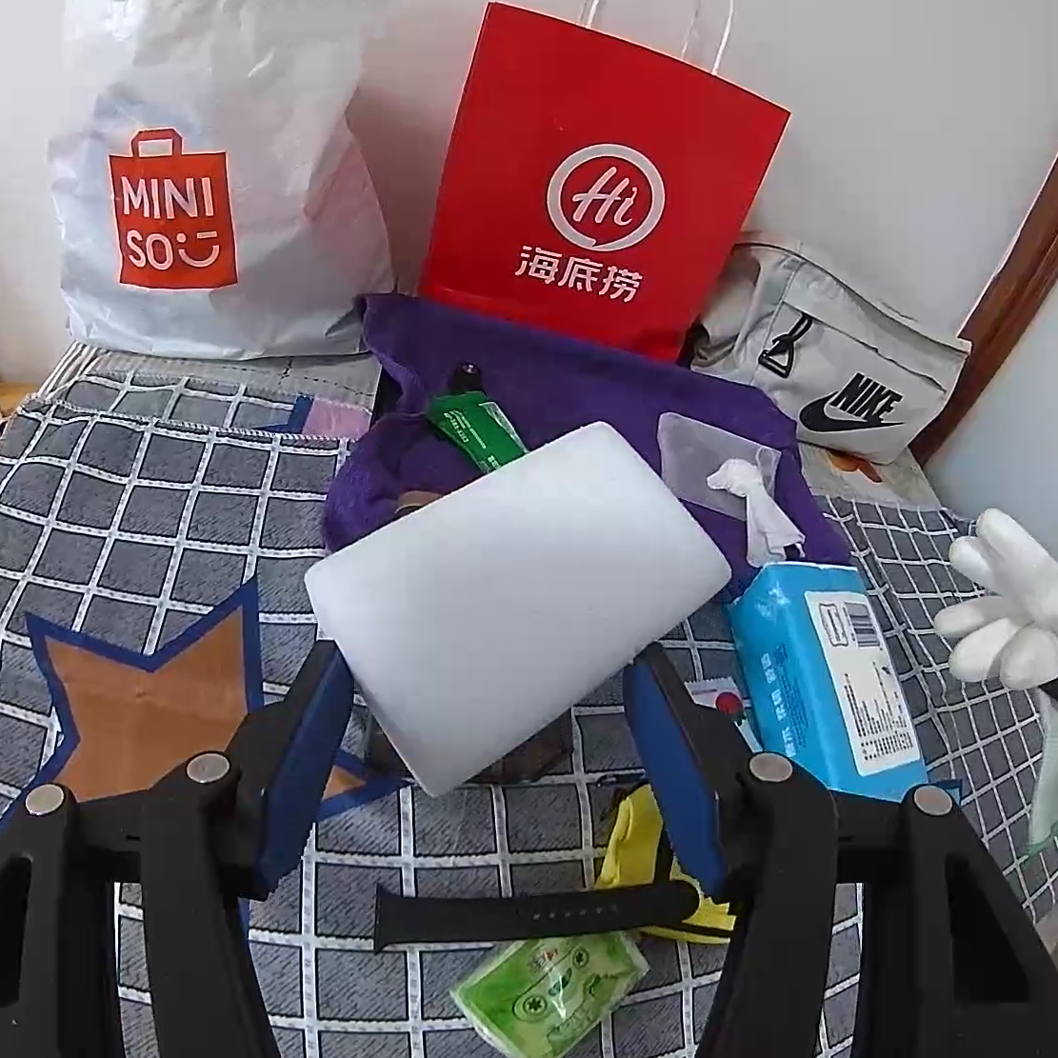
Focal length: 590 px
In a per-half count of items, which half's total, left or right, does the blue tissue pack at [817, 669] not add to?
left

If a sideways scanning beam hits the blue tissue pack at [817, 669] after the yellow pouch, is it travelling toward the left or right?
right

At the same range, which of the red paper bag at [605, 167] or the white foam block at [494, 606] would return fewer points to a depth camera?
the white foam block

